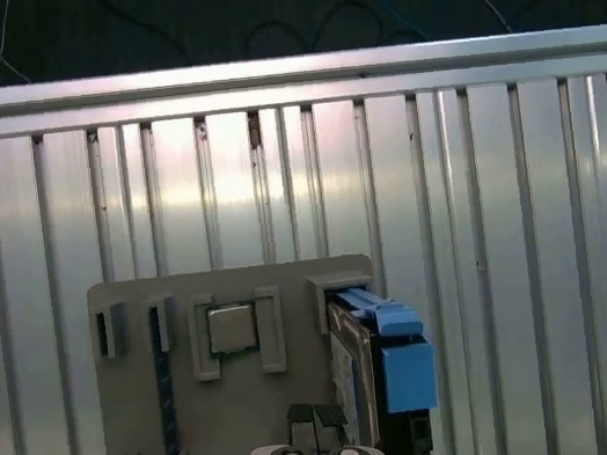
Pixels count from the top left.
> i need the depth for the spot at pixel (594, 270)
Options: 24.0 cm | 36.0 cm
36.0 cm
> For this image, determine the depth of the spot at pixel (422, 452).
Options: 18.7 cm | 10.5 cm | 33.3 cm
18.7 cm
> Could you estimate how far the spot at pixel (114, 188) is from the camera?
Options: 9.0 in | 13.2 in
13.2 in
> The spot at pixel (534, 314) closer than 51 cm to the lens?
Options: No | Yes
Yes
